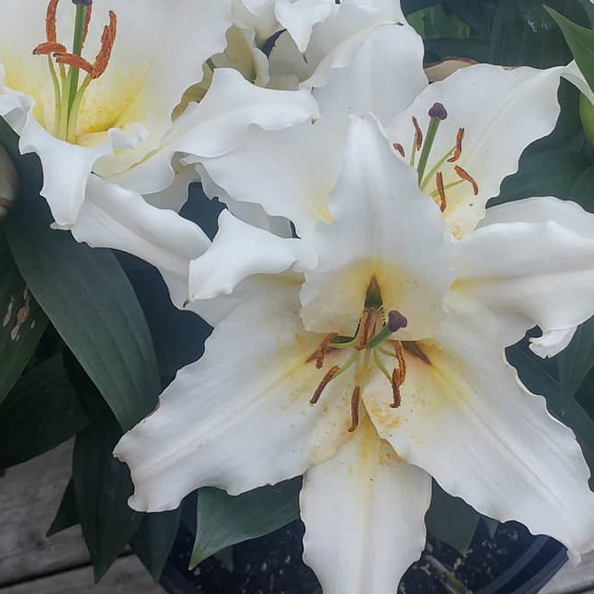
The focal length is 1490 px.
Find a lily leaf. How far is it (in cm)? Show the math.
Location: (89, 313)
Endpoints: (27, 213), (151, 409)
Size in pixels = sqrt((151 - 27)^2 + (409 - 213)^2) = 232 px
Real size: about 9.8 cm
Depth = focal length * real size / size in pixels = 1490 * 9.8 / 232 = 62.9 cm
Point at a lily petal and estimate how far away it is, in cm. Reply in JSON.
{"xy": [480, 418], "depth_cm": 60.2}
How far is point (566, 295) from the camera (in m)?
0.563
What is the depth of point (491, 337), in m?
0.589
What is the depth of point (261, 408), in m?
0.603
